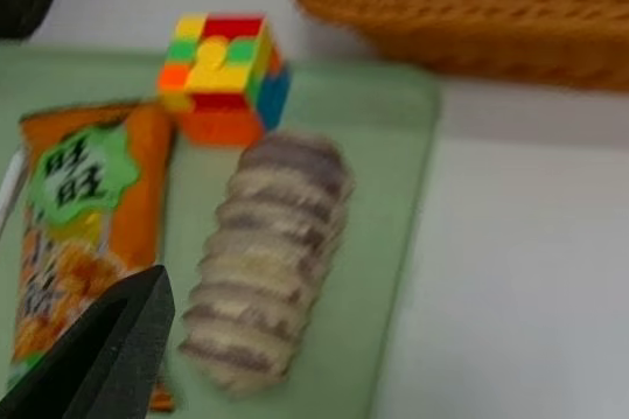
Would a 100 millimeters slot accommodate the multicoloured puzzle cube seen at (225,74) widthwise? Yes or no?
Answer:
Yes.
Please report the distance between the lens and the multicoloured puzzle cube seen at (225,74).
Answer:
~42.1 centimeters.
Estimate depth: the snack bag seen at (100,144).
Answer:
~43.0 centimeters.
